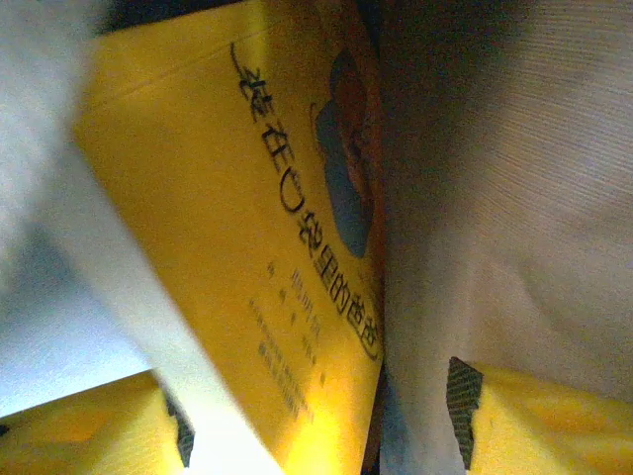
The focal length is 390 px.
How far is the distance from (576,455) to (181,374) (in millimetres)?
66

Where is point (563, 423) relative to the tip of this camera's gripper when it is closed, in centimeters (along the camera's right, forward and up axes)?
(4.4, -2.2, 0.0)

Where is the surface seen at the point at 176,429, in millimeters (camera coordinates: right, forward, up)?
(-30, 82, -41)

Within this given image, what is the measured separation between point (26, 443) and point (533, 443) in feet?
0.26

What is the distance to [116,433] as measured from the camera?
0.06 metres

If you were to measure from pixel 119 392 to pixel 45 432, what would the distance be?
13 mm

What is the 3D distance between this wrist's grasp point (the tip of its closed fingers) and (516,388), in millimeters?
42

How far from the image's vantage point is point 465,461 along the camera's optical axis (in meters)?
0.09

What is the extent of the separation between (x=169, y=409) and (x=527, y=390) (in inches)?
2.78

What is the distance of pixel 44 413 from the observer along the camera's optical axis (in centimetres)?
6.8

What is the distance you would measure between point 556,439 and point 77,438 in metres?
0.08

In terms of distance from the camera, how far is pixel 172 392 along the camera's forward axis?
77 mm

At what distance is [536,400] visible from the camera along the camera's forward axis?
0.232 feet

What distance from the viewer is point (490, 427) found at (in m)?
0.07

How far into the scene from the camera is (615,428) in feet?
0.20

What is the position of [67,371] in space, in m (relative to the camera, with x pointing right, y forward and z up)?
(-0.075, 0.116, -0.041)

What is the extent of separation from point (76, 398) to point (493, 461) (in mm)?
80

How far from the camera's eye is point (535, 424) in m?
0.06

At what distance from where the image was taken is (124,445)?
6.2cm

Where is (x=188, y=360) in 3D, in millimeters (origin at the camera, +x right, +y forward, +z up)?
(-24, 73, -23)
